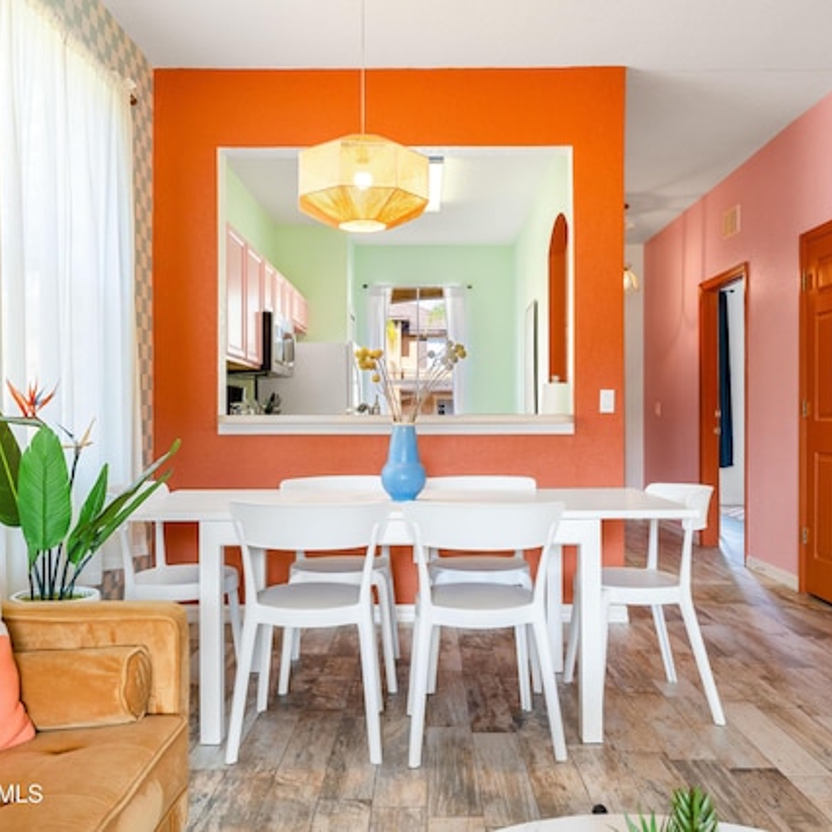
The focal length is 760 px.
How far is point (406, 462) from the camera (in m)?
2.656
